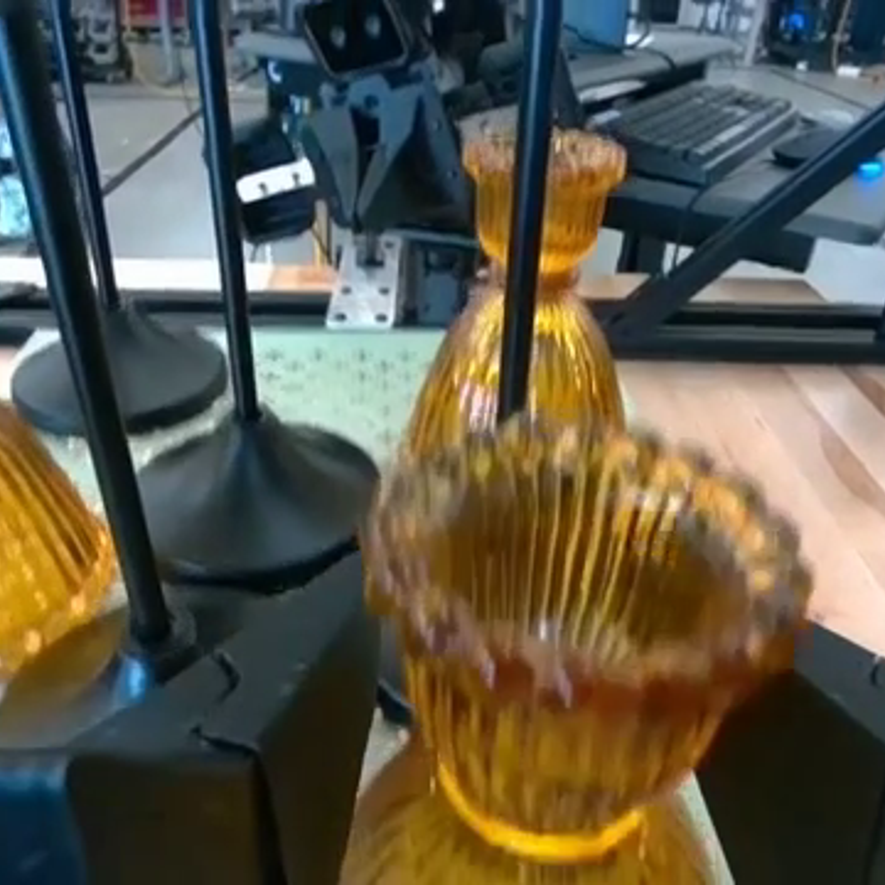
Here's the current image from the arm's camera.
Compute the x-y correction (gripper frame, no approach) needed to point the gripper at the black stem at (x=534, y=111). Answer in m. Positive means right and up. 0.003, 0.063
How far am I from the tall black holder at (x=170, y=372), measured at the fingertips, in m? 0.194
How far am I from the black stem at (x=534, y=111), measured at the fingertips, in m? 0.074
